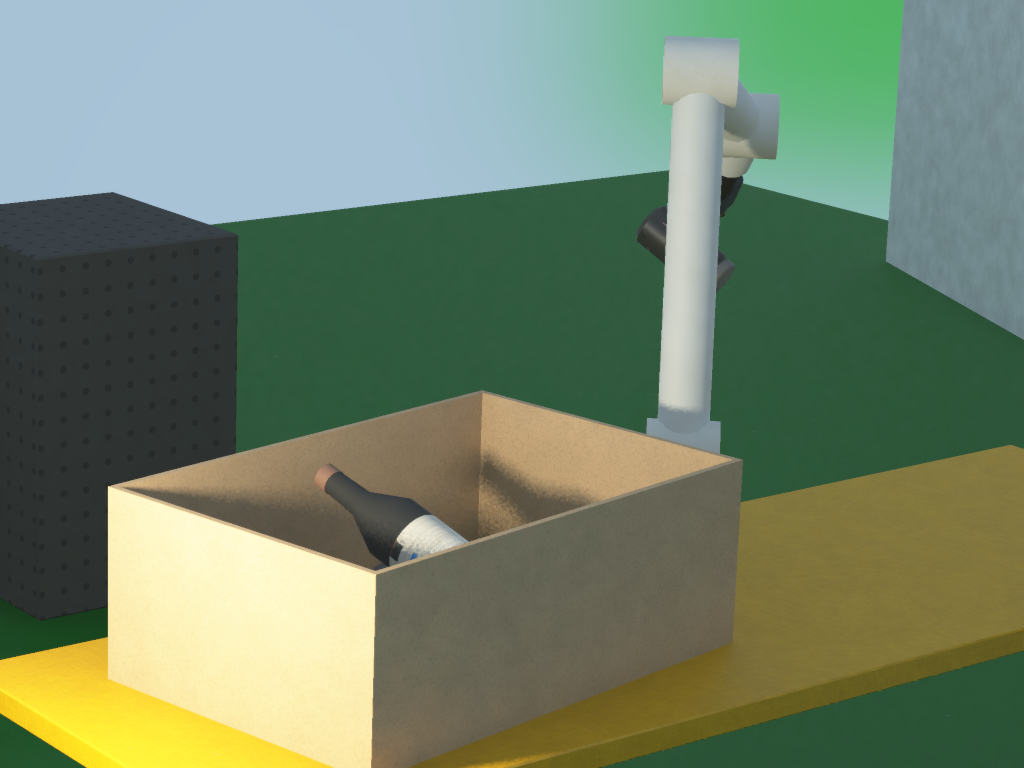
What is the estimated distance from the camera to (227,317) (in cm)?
532.9

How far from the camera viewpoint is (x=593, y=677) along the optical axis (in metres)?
3.232

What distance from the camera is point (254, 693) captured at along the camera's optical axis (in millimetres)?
3079

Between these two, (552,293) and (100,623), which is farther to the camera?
(552,293)

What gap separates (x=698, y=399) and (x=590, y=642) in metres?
0.524

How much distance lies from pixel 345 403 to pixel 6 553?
152.5 cm

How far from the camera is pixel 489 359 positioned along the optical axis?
23.381ft

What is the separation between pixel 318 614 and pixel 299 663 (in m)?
0.065

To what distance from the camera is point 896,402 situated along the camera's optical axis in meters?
6.874

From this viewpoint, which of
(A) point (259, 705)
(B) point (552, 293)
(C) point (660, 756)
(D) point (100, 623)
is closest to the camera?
(A) point (259, 705)

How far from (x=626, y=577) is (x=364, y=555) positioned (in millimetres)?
398

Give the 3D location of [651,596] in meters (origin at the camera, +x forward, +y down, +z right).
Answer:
(3.283, 0.236, 0.155)

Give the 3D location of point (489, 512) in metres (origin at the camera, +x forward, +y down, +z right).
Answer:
(3.634, 0.158, -0.028)

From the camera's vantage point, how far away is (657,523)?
3.265 metres

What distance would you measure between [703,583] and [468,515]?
394mm

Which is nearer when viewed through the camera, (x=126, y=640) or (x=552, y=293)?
(x=126, y=640)

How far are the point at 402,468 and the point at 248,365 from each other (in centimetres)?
350.6

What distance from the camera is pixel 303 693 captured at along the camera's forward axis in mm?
3028

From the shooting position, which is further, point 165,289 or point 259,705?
point 165,289

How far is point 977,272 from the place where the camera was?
7764 millimetres

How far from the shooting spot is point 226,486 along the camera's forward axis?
3.305 metres

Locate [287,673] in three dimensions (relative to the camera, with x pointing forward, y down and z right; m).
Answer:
(3.039, 0.297, -0.231)

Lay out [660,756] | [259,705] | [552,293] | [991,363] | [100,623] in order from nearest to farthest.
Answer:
1. [259,705]
2. [660,756]
3. [100,623]
4. [991,363]
5. [552,293]
